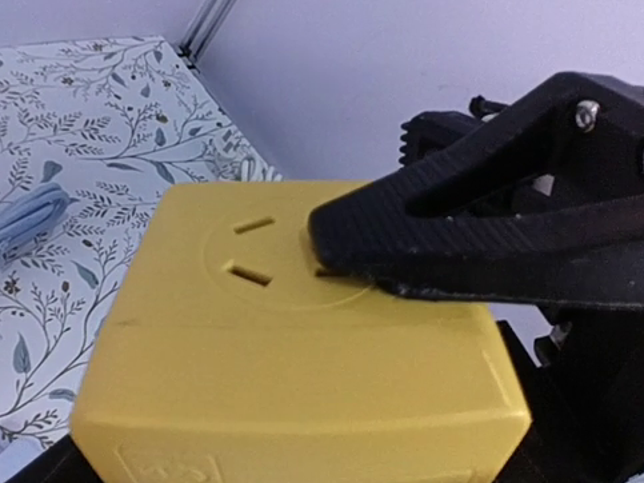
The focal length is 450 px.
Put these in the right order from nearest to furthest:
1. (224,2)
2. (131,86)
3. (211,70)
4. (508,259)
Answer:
1. (508,259)
2. (131,86)
3. (224,2)
4. (211,70)

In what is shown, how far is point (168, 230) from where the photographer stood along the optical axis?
7.9 centimetres

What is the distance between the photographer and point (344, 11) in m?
0.536

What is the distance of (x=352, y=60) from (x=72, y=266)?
0.414 m

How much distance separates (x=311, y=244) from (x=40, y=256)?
0.354 meters

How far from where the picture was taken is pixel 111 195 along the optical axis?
418 millimetres

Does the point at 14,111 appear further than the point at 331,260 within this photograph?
Yes

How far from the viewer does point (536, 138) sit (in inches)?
3.37

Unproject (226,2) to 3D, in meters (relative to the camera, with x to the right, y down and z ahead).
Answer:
(-0.142, -0.361, 0.610)

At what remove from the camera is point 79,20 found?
0.473 metres

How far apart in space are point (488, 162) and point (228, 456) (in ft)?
0.215

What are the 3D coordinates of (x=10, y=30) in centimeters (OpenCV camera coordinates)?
(-36.1, -24.2, 40.0)

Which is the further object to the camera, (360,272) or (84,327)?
(84,327)

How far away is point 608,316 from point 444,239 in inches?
2.78

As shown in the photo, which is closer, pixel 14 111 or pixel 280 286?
pixel 280 286

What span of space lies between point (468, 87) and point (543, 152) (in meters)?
0.445

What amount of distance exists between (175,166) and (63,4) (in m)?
0.251

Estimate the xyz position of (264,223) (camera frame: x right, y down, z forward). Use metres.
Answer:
(-0.010, -0.003, 0.081)

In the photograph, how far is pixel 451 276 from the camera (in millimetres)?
63

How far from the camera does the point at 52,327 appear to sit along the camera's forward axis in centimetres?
31.4

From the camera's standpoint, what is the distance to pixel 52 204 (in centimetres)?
33.4

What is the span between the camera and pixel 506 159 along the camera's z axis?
0.083m

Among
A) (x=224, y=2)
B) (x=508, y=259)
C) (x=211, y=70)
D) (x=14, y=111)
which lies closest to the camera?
(x=508, y=259)
